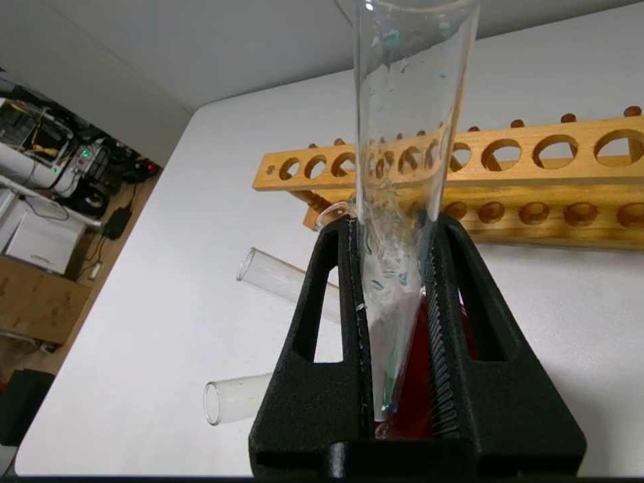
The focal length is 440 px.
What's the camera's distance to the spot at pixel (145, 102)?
82 cm
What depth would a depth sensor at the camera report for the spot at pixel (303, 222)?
43 cm
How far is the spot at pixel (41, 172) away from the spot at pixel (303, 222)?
279 cm
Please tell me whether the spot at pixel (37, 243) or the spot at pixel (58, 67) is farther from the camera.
the spot at pixel (37, 243)
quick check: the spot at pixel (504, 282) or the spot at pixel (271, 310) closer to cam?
the spot at pixel (504, 282)
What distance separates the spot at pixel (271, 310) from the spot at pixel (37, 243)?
270 cm
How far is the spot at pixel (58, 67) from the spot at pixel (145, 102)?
15 cm
